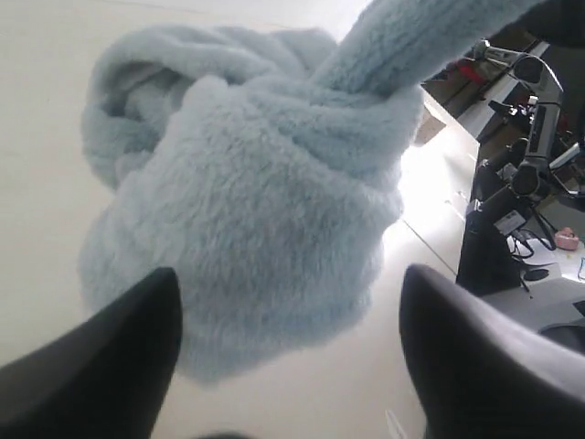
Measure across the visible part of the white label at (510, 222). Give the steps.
Real size ≈ 6.0 cm
Edge pixels: (499, 231), (520, 215)
Apparent size = sqrt((520 - 499)^2 + (231 - 215)^2) = 26 px
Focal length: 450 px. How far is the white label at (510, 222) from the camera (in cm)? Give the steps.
Depth = focal length * real size / apparent size = 450 * 6.0 / 26 = 103.8 cm
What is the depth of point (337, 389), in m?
0.45
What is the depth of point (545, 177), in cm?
105.8
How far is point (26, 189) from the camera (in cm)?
37.4
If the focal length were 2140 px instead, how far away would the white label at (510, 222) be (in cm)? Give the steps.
Depth = focal length * real size / apparent size = 2140 * 6.0 / 26 = 493.8 cm
